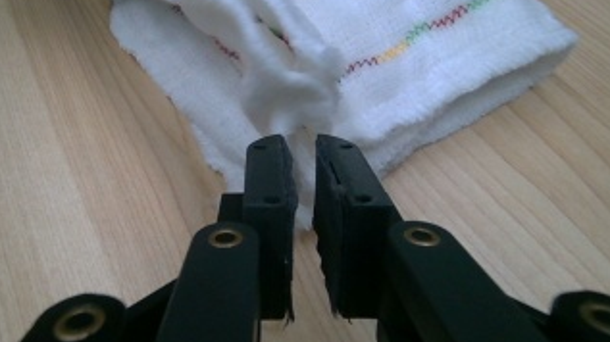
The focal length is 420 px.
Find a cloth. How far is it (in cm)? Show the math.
Location: (337, 22)
Opposite edges: (127, 50), (568, 50)
Size in pixels = 568 − 127 = 441 px
Real size ≈ 16.1 cm
Depth = focal length × real size / size in pixels = 420 × 16.1 / 441 = 15.3 cm
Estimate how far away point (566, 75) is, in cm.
16.7
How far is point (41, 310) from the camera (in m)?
0.124
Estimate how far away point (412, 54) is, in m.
0.138
